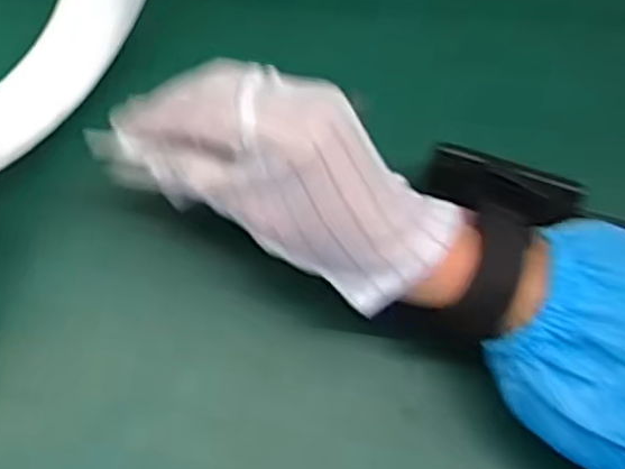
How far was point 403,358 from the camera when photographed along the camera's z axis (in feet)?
1.35

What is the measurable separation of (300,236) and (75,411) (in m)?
0.16

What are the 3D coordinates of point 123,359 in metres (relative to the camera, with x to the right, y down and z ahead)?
(-0.099, 0.065, 0.407)

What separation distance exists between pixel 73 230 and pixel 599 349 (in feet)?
0.83

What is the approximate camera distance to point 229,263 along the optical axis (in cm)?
40.9

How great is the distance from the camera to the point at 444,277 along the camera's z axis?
34.5cm

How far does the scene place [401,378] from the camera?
0.41 meters

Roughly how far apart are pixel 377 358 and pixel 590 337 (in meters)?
0.10

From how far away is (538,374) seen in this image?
0.35 metres

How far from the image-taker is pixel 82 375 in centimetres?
40.5

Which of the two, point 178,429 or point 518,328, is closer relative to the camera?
point 518,328

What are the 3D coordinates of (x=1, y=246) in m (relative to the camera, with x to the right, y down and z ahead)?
(-0.168, 0.008, 0.403)

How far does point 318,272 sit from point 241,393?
0.300 ft

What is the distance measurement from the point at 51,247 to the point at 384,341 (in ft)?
0.59

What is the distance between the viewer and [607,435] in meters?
0.35

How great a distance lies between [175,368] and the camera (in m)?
0.41

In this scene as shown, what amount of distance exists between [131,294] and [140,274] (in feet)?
0.04

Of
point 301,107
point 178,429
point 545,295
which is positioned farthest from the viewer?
point 178,429

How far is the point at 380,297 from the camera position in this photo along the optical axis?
0.35 meters

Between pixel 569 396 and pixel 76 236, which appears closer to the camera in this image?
pixel 569 396

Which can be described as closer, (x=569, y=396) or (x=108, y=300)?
(x=569, y=396)

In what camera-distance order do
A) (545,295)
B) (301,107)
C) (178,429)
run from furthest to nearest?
(178,429)
(545,295)
(301,107)

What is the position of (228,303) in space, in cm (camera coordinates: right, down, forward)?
(-4.5, 3.5, 40.7)
